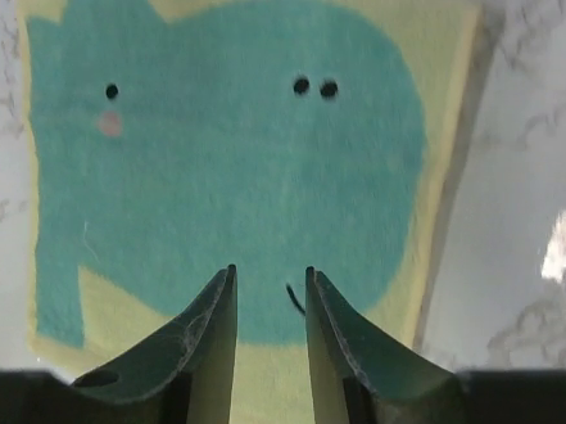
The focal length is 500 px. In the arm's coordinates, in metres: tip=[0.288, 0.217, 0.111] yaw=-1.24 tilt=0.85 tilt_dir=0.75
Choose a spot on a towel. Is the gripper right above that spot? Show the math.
Towel: at (262, 129)
Where the gripper would land: (356, 239)
Error right in the picture ≈ -0.047 m
Error up in the picture ≈ 0.052 m
Picture right, in the arm's axes = (cos(yaw), sin(yaw)) = (cos(-1.24), sin(-1.24)) = (0.325, -0.946)
Picture up, in the arm's axes = (-sin(yaw), cos(yaw)) = (0.946, 0.325)
Move = error right × picture right + error up × picture up = -0.047 × (0.325, -0.946) + 0.052 × (0.946, 0.325) = (0.034, 0.061) m
New position = tip + move = (0.288, 0.217) + (0.034, 0.061) = (0.322, 0.278) m
Length of the move = √(0.034² + 0.061²) = 0.070 m
Lined up (within 0.02 m)? 0.070 ≥ 0.02, so no
